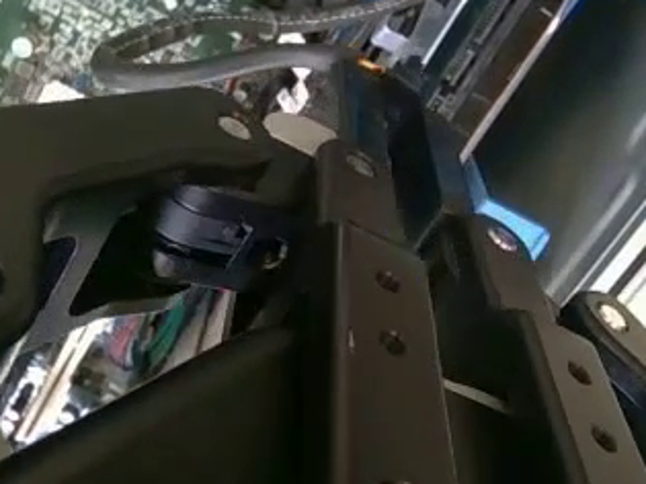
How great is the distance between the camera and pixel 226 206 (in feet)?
0.362

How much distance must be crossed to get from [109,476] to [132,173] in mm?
40

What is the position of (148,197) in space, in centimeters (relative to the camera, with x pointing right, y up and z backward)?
(-2.2, 0.6, -10.2)

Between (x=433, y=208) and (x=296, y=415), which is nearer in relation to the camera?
(x=296, y=415)

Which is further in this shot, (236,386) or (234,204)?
(234,204)

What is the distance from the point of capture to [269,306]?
0.351 feet

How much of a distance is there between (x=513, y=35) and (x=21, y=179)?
15.1 centimetres

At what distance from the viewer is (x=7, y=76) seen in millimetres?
348

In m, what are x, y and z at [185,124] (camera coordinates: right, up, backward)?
(-0.018, 0.016, -0.109)

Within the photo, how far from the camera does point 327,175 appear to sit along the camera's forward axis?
11.6 cm

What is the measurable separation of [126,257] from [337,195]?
1.15 inches

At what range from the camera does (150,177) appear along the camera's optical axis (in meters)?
0.099

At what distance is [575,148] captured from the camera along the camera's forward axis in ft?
0.874

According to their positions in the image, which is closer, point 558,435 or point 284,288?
point 558,435

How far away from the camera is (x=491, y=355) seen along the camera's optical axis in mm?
103

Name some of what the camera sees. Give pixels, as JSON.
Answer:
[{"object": "loose black cables", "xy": [212, 62]}]

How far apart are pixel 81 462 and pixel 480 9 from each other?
16.8 cm

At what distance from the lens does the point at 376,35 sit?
25.7 cm
